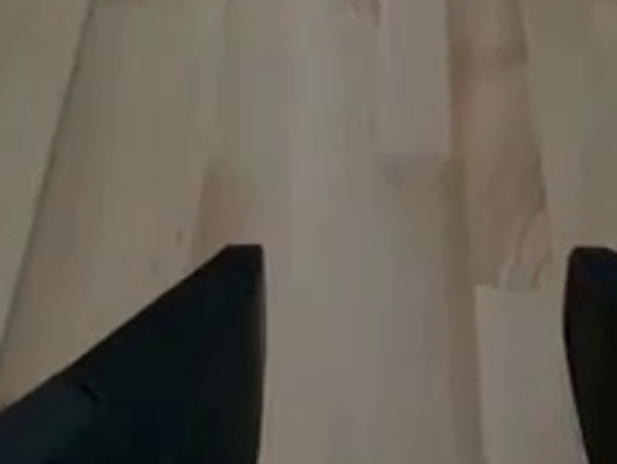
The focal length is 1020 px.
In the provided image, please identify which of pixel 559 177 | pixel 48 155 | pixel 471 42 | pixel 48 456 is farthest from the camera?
pixel 471 42

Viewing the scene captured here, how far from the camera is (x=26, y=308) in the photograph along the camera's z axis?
48.1 centimetres

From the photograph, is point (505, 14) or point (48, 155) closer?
point (48, 155)

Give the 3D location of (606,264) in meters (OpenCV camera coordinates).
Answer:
(0.029, 0.003, 0.100)

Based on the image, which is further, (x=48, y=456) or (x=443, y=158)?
(x=443, y=158)

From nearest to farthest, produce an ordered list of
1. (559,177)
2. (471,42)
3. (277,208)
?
(277,208)
(559,177)
(471,42)

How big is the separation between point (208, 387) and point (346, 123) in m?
0.49

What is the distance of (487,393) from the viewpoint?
49.7cm

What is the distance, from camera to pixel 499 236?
1.783 ft

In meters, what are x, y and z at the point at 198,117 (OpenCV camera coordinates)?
(-0.059, -0.063, 0.552)

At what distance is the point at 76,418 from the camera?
0.07 meters

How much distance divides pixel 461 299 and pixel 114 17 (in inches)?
9.95

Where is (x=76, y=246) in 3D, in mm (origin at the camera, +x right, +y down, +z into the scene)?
(-113, 6, 502)

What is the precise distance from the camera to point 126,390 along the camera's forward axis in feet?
0.24

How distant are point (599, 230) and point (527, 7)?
16.5 cm

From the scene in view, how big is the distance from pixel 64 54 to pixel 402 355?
0.733 ft

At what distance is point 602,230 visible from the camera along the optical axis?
557 millimetres

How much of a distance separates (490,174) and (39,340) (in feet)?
0.83

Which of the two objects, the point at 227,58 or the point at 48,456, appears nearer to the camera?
the point at 48,456

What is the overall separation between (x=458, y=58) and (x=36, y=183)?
1.081ft

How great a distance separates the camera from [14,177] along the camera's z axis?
0.34 meters

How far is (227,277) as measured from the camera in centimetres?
9.8

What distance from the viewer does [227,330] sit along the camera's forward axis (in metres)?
0.09
